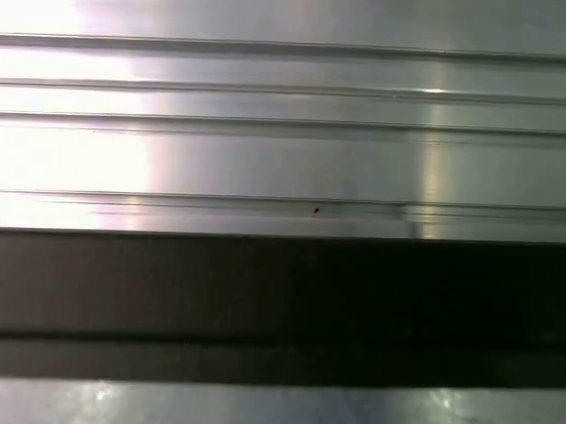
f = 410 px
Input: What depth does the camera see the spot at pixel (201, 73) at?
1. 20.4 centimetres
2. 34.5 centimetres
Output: 1. 20.4 centimetres
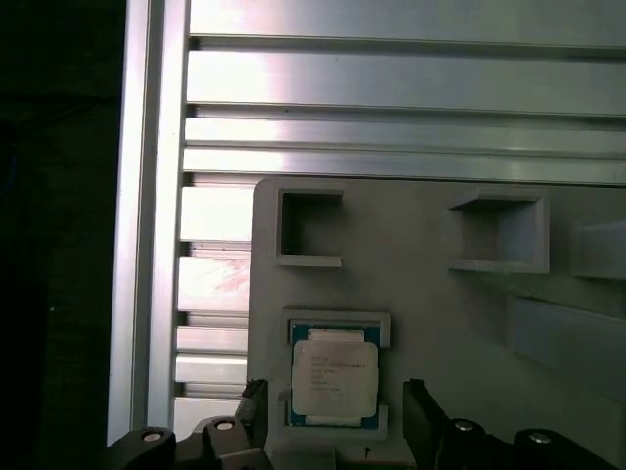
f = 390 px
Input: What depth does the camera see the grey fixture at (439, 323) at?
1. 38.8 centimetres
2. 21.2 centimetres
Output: 2. 21.2 centimetres
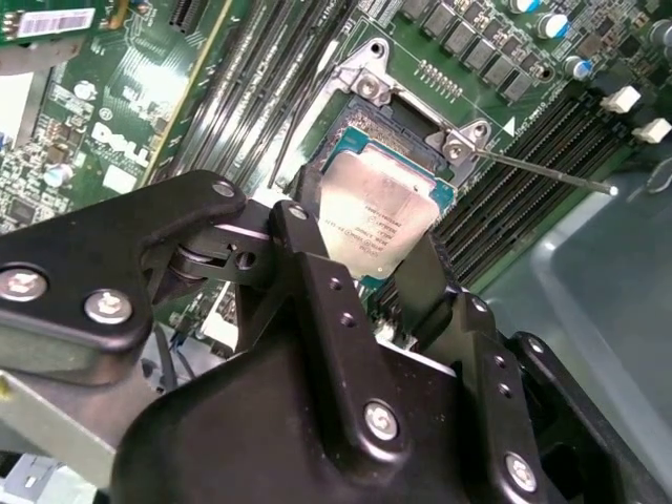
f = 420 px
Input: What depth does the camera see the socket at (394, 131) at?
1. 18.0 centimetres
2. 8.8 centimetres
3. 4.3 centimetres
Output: 1. 18.0 centimetres
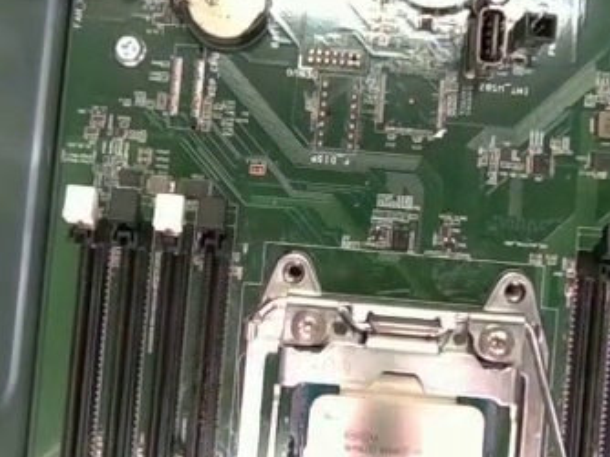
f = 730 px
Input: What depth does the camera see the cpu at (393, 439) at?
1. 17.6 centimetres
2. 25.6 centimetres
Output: 1. 17.6 centimetres
